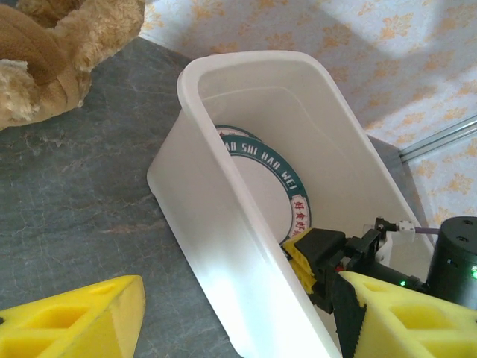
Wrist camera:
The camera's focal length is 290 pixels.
Give the horizontal offset in the image from the fingertips to the plate at pixel <276, 186>. I need it in m. Roughly is fine.
Answer:
Seen from the wrist camera, the plate at pixel <276, 186> is offset from the fingertips by 0.05 m right.
Going 0.5 m along the direction the fingers point: short of the plastic bin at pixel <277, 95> still? Reply YES or NO.
Answer:
NO
What is the separation between the fingertips and the plush toy? I need it in m. Roughly is fine.
Answer:
The plush toy is located 0.30 m from the end effector's fingertips.
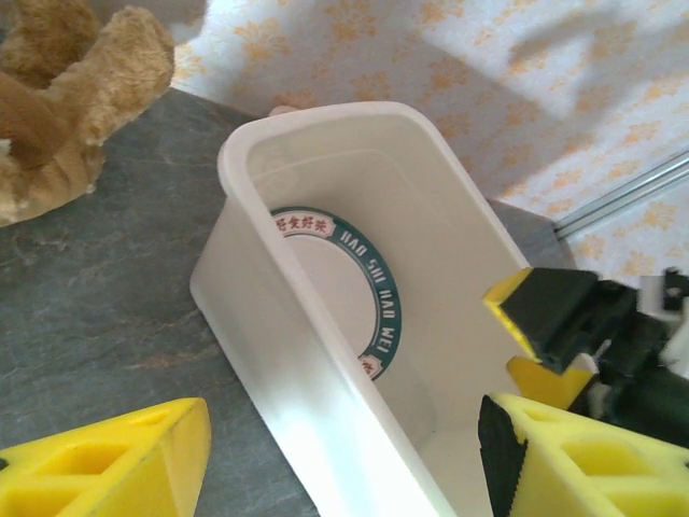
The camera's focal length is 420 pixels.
Give the horizontal offset in the image from the fingertips to the plush toy at pixel <78, 80>. I need it in m. Roughly is fine.
Answer:
Seen from the wrist camera, the plush toy at pixel <78, 80> is offset from the fingertips by 0.19 m left.
Going 0.13 m along the direction the fingers point: short of the plastic bin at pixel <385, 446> still? Reply YES or NO.
Answer:
NO
